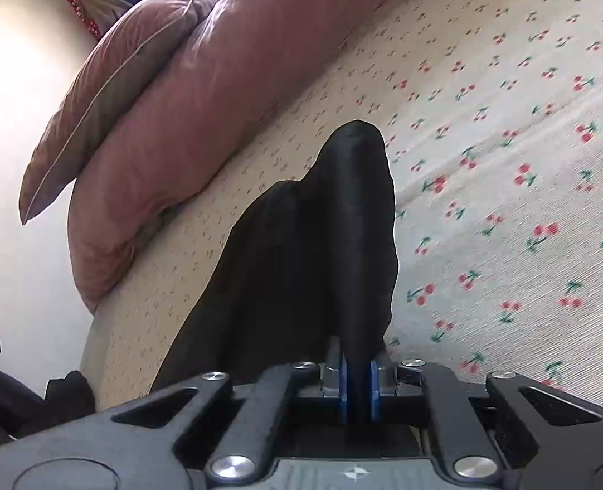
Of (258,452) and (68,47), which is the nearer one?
(258,452)

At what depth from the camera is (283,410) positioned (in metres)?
0.077

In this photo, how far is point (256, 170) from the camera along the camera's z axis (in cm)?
53.8

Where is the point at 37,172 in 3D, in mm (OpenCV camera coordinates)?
(-596, -158, 782)

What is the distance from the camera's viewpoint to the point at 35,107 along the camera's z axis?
1561 mm

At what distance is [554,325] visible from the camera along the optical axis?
0.159m

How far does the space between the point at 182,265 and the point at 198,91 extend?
0.821 ft

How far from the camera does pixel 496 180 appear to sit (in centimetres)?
22.4

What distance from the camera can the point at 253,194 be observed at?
1.647ft

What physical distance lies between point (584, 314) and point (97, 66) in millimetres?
758

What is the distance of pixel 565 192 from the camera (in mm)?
182

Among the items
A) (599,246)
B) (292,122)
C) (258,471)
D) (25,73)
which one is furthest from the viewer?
(25,73)

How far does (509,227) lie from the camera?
7.96 inches

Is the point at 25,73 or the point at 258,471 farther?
the point at 25,73

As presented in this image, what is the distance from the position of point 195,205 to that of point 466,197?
525 mm

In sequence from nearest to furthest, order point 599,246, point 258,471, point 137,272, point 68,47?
1. point 258,471
2. point 599,246
3. point 137,272
4. point 68,47

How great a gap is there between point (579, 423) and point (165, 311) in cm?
56.9

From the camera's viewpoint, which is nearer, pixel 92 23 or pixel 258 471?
pixel 258 471

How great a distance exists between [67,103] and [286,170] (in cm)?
53.3

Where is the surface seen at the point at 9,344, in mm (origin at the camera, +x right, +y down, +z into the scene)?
(-1026, 332, 1145)

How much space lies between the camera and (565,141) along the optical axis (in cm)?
19.4

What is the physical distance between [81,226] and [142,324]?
0.319 meters

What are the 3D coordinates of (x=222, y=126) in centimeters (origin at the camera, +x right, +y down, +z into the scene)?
(-11.9, -17.1, 58.3)
